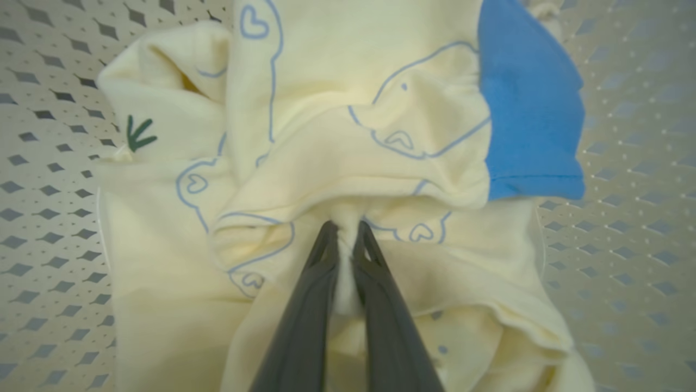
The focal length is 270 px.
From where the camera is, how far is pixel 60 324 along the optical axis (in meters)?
0.11

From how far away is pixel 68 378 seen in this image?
10.2 centimetres

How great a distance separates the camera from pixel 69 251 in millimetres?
119

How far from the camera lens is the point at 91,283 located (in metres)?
0.12

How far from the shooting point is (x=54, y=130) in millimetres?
101

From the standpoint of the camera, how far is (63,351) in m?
0.11

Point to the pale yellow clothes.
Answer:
(353, 109)

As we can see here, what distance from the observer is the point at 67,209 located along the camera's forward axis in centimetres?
11.8

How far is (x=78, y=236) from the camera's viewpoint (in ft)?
0.40

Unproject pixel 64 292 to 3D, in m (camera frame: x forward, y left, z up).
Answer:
(0.114, 0.128, -0.047)

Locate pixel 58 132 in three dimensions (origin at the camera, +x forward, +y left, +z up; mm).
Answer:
(103, 118, 23)
